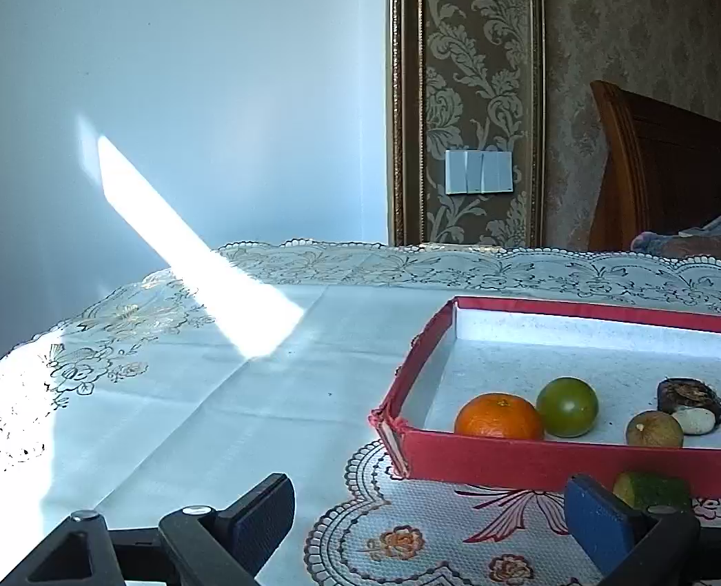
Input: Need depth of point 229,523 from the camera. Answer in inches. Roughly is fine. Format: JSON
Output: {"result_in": 4}
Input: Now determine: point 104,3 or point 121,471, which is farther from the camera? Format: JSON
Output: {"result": "point 104,3"}
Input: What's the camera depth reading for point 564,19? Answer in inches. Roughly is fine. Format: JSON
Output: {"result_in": 44}
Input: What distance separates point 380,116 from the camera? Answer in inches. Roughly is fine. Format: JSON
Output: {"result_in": 36}
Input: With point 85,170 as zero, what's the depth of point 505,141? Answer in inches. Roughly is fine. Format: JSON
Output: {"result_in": 11}
